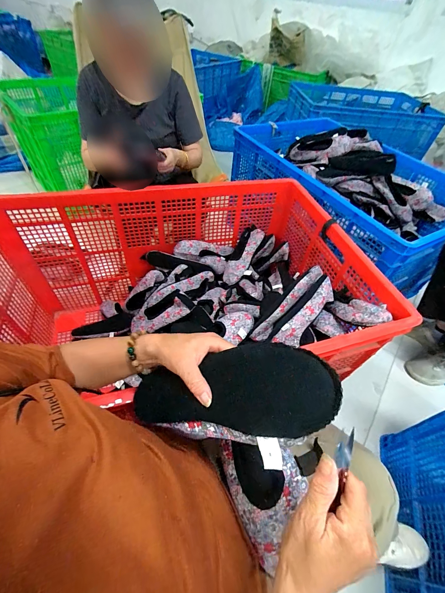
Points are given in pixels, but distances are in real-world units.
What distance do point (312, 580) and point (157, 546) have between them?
126 mm

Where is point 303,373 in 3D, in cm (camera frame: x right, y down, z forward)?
(8.2, 7.8, 26.4)

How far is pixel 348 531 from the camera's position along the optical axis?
0.694 ft

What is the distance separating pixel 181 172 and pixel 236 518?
1.22m

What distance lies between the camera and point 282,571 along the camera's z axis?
0.727 feet

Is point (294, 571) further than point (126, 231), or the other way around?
point (126, 231)

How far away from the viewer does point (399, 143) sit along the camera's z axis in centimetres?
215.3

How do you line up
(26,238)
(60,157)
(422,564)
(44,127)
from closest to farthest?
(422,564) → (26,238) → (44,127) → (60,157)

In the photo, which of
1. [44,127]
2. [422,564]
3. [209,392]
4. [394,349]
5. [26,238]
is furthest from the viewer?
[44,127]

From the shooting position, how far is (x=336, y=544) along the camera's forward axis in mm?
209

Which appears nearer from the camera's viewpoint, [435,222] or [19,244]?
[19,244]

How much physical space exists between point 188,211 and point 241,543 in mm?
873

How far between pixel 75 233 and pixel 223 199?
1.709 feet

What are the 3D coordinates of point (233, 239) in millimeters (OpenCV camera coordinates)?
(44, -235, 1079)

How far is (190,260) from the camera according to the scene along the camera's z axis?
98.8 cm

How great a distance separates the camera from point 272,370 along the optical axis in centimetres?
28.1

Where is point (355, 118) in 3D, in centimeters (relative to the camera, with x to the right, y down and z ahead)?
(104.1, -139.5, 204.5)

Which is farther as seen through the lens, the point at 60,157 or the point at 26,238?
the point at 60,157

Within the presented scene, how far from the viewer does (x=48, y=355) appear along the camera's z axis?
335 mm

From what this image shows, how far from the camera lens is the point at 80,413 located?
0.843ft

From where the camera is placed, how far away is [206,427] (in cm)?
30.2

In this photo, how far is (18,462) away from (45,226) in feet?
2.71

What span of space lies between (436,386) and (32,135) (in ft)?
7.42
